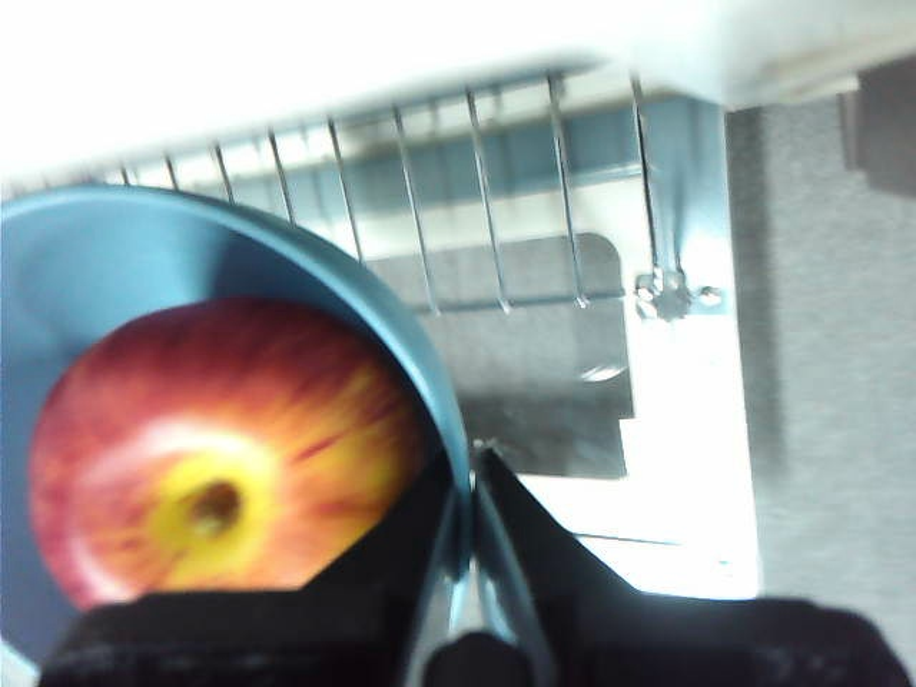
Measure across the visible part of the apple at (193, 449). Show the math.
Actual size ≈ 7.6 cm
Edges: (30, 465), (426, 427)
Size in the image = √((426 − 30)² + (465 − 427)²) = 398 px
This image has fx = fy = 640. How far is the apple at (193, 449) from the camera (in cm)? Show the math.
Depth = focal length × actual size / size in the image = 640 × 7.6 / 398 = 12.2 cm
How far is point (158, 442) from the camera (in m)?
0.120
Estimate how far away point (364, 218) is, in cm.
29.0
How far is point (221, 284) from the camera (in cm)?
14.7
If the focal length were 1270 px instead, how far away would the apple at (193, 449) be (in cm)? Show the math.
Depth = focal length × actual size / size in the image = 1270 × 7.6 / 398 = 24.3 cm
